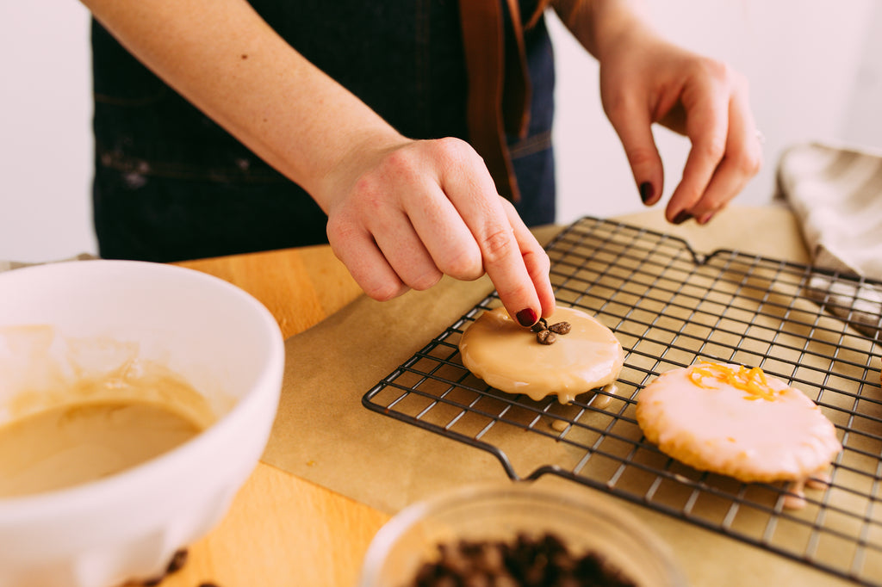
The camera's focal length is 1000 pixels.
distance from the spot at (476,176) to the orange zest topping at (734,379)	13.3 centimetres.
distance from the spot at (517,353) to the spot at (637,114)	20.3 centimetres.
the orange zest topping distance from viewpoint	39.9 centimetres.
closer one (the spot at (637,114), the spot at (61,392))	The spot at (61,392).
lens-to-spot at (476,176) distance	41.3 centimetres.
